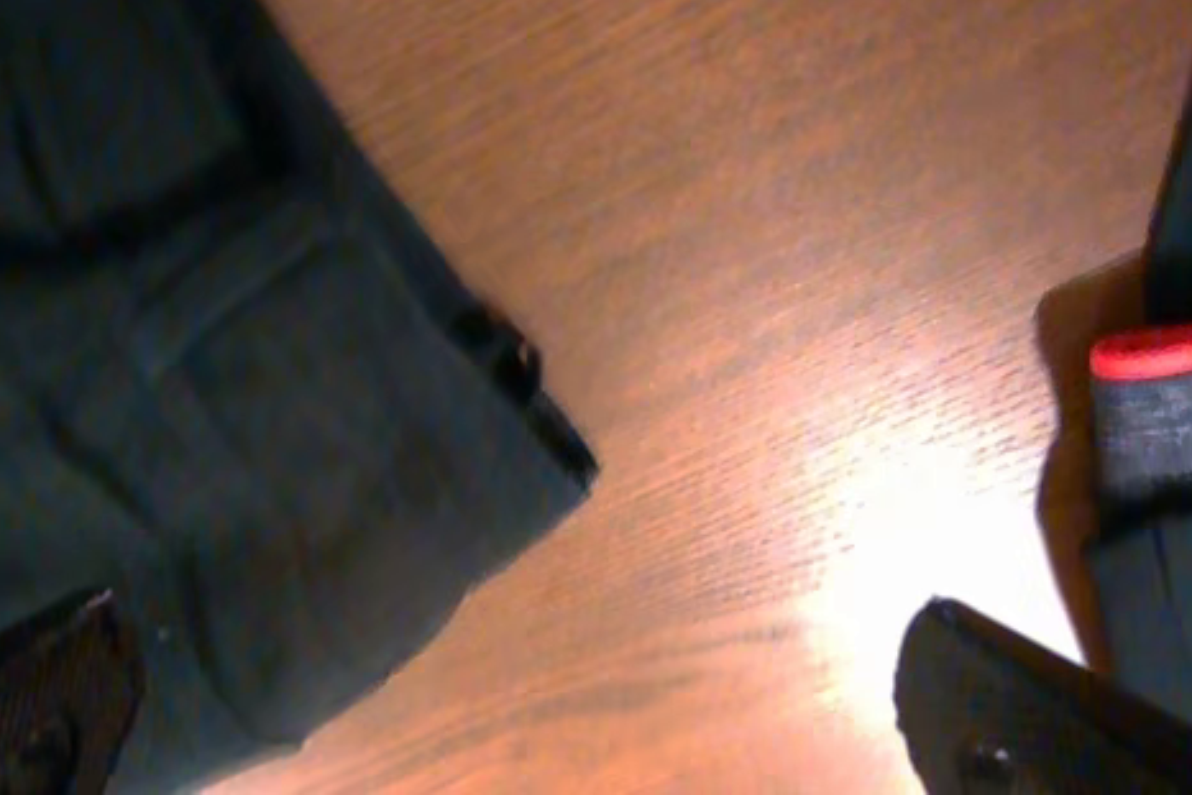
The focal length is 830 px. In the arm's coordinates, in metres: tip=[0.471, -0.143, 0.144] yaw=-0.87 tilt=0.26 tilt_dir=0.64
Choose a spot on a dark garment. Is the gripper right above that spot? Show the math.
Dark garment: at (113, 361)
Going straight down, the gripper lands at: (514, 364)
Offset right in the picture ≈ -0.118 m
Offset up in the picture ≈ 0.000 m
Picture right, in the arm's axes = (cos(yaw), sin(yaw)) = (cos(-0.87), sin(-0.87)) = (0.645, -0.764)
Picture up, in the arm's axes = (-sin(yaw), cos(yaw)) = (0.764, 0.645)
Move = offset right * picture right + offset up * picture up = -0.118 * (0.645, -0.764) + 0.000 * (0.764, 0.645) = (-0.076, 0.090) m
Goal = tip + move = (0.471, -0.143) + (-0.076, 0.090) = (0.395, -0.053) m
Length of the move = sqrt((-0.076)^2 + 0.090^2) = 0.118 m
Lined up (within 0.02 m)? 0.118 >= 0.02, so no
